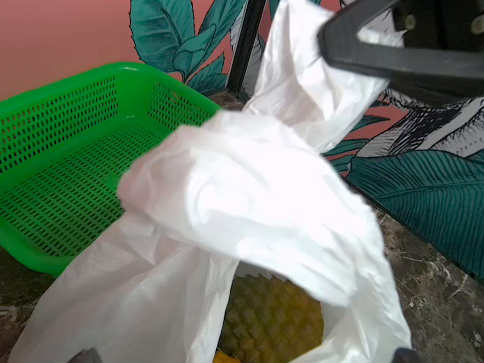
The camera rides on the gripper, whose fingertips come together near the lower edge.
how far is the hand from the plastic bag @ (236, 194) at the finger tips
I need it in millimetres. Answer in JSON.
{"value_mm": 56}
